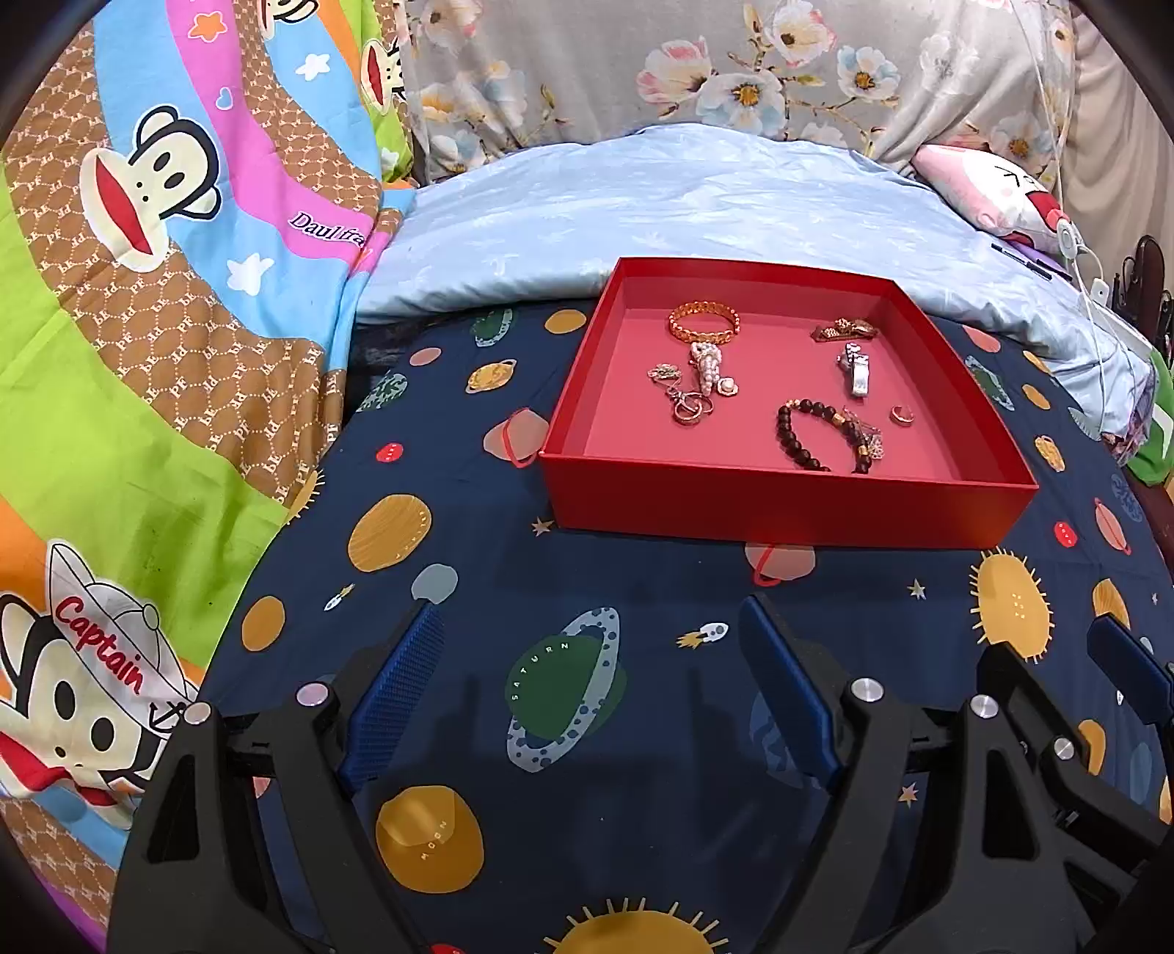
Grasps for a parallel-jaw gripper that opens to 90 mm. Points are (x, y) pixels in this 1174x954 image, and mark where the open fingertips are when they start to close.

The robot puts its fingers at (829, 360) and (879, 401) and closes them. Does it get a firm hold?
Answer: No

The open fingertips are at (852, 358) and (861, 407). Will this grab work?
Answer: No

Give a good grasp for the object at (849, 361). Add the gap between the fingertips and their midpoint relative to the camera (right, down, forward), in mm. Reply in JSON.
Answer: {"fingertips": [[820, 354], [888, 392]], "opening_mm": 58, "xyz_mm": [188, -73, 272]}

